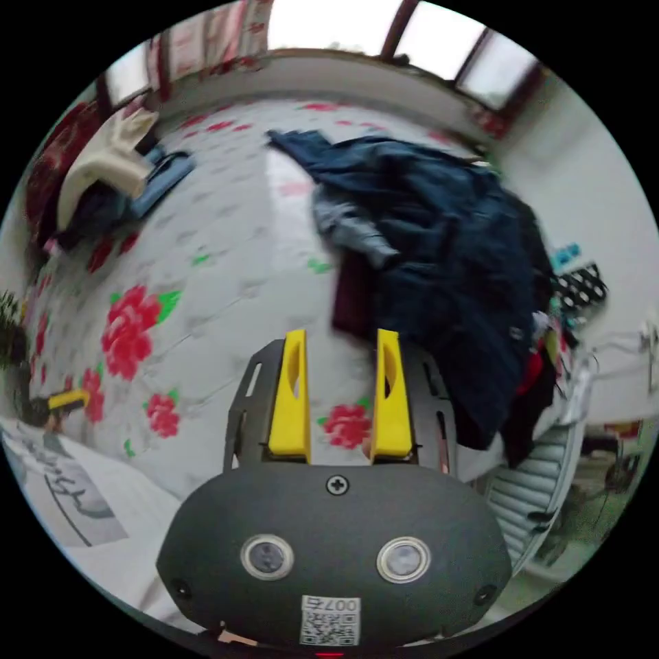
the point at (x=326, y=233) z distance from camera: 12.8 inches
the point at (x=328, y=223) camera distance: 11.9 inches
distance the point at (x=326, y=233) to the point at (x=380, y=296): 6.2 inches
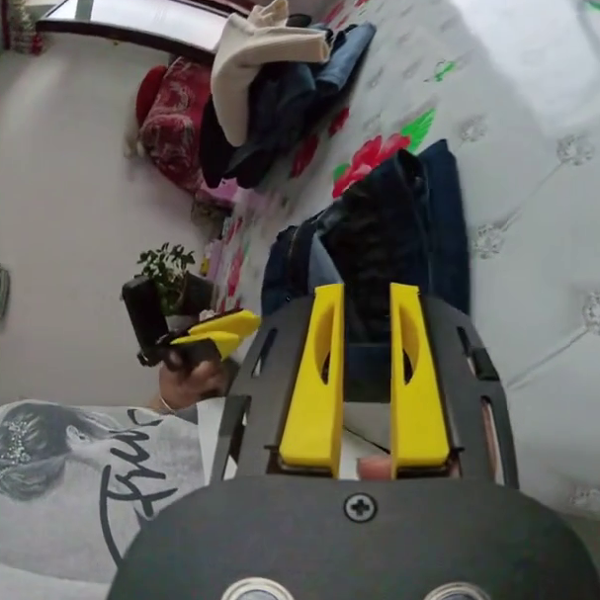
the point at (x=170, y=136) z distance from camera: 52.8 inches
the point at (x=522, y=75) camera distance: 6.8 inches
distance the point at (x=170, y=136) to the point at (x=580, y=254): 69.1 inches
